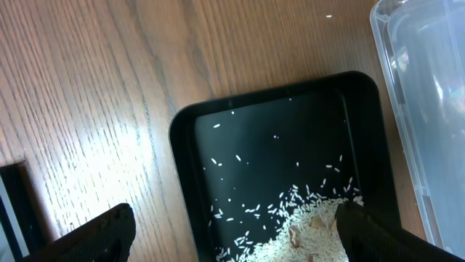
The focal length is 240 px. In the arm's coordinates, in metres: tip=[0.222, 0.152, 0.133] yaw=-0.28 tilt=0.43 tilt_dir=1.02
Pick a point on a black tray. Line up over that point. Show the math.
Black tray: at (322, 113)
Spot straight below the gripper: (216, 159)
Offset right in the image ≈ 0.108 m
Offset up in the image ≈ 0.047 m
Image right, in the arm's axes = (cos(yaw), sin(yaw)) = (cos(-0.28), sin(-0.28)) = (0.961, -0.276)
Image up, in the arm's axes = (-sin(yaw), cos(yaw)) = (0.276, 0.961)
Move = offset right × image right + offset up × image up = 0.108 × (0.961, -0.276) + 0.047 × (0.276, 0.961) = (0.117, 0.015) m
Target = tip + move = (0.222, 0.152) + (0.117, 0.015) = (0.339, 0.167) m
Length of the move = √(0.117² + 0.015²) = 0.118 m
Lined up already (within 0.02 m)? 0.118 ≥ 0.02, so no
